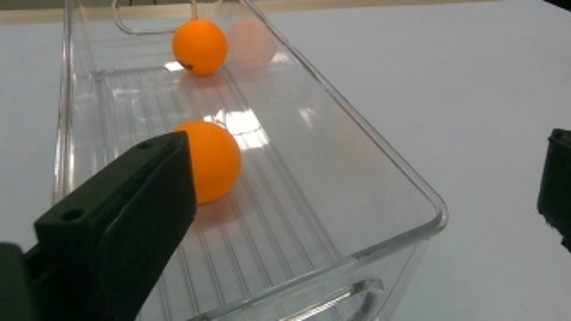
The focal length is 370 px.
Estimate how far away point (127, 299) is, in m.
0.06
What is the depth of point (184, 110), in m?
0.26
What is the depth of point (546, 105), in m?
0.33
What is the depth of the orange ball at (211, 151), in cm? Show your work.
Physical span ≈ 3.7 cm
Opposite edges: (202, 121), (224, 195)
Span in the image = √((224 - 202)² + (195 - 121)²) = 77 px
Distance from the camera = focal length · physical span / span in the image = 370 · 3.7 / 77 = 17.8 cm
